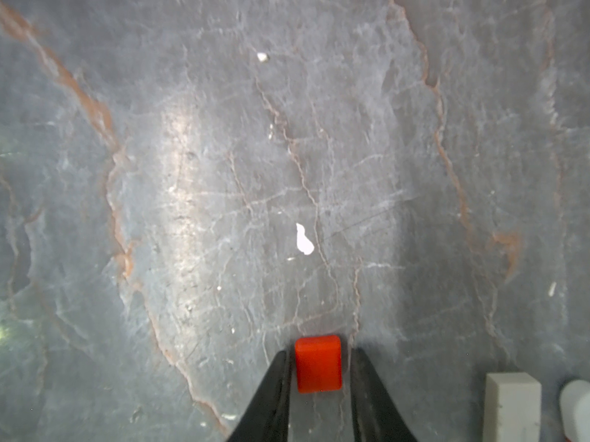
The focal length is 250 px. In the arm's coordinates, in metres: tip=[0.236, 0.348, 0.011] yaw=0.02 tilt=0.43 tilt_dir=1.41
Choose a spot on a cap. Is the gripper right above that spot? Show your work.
Cap: at (318, 363)
Going straight down, the gripper lands at: (322, 360)
Gap right in the image ≈ -0.002 m
Gap up in the image ≈ 0.001 m
Image right, in the arm's axes = (cos(yaw), sin(yaw)) = (cos(0.02), sin(0.02)) = (1.000, 0.020)
Image up, in the arm's axes = (-sin(yaw), cos(yaw)) = (-0.020, 1.000)
Move = gap right · image right + gap up · image up = -0.002 · (1.000, 0.020) + 0.001 · (-0.020, 1.000) = (-0.002, 0.001) m
Target = tip + move = (0.236, 0.348) + (-0.002, 0.001) = (0.234, 0.349) m
Distance to move = √((-0.002)² + 0.001²) = 0.002 m
Lined up (within 0.02 m)? 0.002 < 0.02, so yes
